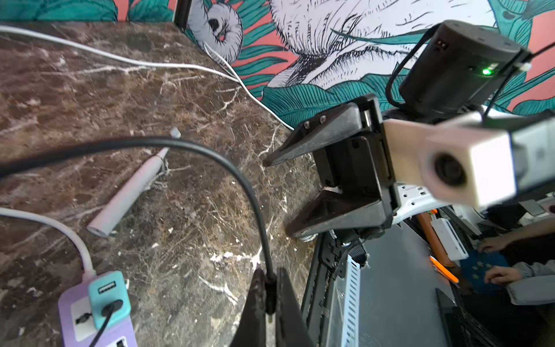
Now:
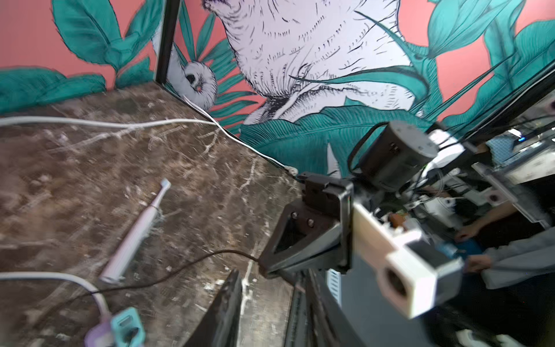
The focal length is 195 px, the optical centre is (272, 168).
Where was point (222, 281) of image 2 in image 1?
[231, 254]
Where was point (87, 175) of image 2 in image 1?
[85, 108]
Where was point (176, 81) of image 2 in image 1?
[197, 27]
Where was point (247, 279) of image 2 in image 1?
[259, 256]
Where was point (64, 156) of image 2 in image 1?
[60, 82]
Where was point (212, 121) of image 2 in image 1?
[233, 77]
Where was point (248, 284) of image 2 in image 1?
[259, 262]
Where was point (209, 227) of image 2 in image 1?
[221, 191]
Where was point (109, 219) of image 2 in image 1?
[106, 163]
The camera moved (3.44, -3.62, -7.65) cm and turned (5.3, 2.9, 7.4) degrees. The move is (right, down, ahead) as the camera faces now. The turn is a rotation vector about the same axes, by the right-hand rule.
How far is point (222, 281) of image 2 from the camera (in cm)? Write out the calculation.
In image 1: (231, 254)
Lens distortion: small, but non-square pixels can throw off triangulation
Estimated depth ≈ 39.2 cm
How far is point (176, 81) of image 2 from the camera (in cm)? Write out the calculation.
In image 1: (197, 27)
Lens distortion: small, but non-square pixels can throw off triangulation
Estimated depth ≈ 79.4 cm
